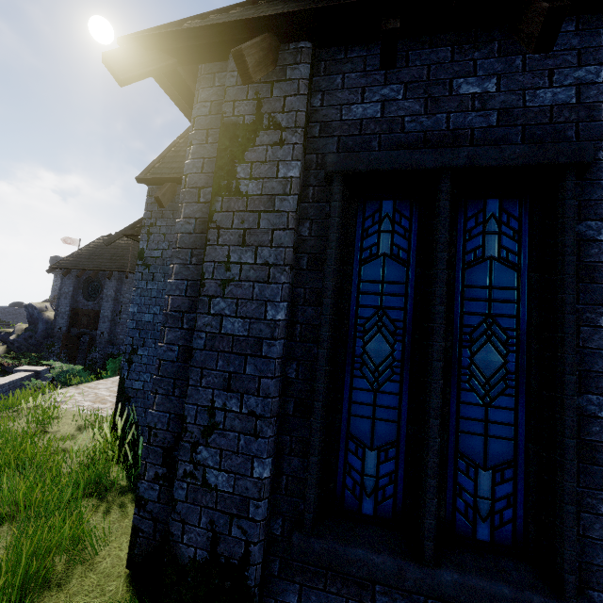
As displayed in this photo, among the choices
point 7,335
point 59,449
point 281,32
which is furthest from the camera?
point 7,335

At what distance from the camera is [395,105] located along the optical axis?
10.5 feet

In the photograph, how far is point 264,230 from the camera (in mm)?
3135

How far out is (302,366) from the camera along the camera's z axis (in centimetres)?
309

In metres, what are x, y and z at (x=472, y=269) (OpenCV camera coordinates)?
(1.67, -0.31, 2.95)

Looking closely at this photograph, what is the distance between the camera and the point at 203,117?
12.2 ft

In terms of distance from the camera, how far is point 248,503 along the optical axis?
2.84 metres

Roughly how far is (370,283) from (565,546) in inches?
103

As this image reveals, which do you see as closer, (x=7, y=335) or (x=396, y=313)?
(x=396, y=313)

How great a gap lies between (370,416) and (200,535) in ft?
6.56

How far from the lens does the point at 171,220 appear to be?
698cm

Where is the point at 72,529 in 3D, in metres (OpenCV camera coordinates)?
(-2.65, 2.64, 3.49)

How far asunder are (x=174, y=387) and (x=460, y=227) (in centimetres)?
347

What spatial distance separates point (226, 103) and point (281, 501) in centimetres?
431

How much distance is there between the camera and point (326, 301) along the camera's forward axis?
2996 millimetres

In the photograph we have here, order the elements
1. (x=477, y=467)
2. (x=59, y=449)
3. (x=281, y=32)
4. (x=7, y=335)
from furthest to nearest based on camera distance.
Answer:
(x=7, y=335) → (x=59, y=449) → (x=281, y=32) → (x=477, y=467)

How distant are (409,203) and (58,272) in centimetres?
7144

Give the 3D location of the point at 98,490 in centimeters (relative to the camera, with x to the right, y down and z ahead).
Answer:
(-320, 298, 475)

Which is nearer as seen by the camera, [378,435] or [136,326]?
[378,435]

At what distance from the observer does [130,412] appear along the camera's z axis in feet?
20.8

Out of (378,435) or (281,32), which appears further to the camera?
(281,32)

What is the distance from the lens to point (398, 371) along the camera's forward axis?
9.80 ft

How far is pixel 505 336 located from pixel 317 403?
6.12 ft
